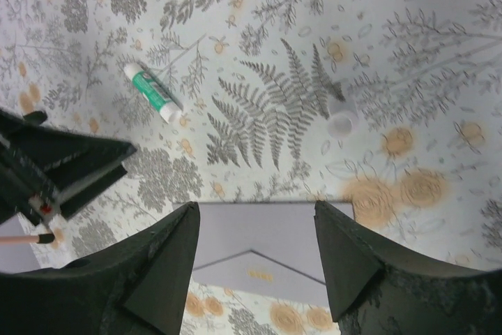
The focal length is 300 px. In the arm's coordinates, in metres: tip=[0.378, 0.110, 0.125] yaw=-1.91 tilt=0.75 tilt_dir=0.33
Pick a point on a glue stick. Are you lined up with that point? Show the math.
Glue stick: pixel (149, 87)
Spot straight below the gripper: (332, 152)
Gap right in the picture ≈ -0.196 m
Gap up in the picture ≈ 0.051 m
Picture right, in the arm's axes = (cos(yaw), sin(yaw)) = (cos(-1.91), sin(-1.91)) = (-0.333, -0.943)
Picture up, in the arm's axes = (-sin(yaw), cos(yaw)) = (0.943, -0.333)
Move = gap right × picture right + gap up × picture up = -0.196 × (-0.333, -0.943) + 0.051 × (0.943, -0.333) = (0.113, 0.168) m
New position = tip + move = (0.378, 0.110) + (0.113, 0.168) = (0.491, 0.278) m
Distance to move = √(0.113² + 0.168²) = 0.202 m
Lined up (within 0.02 m)? 0.202 ≥ 0.02, so no
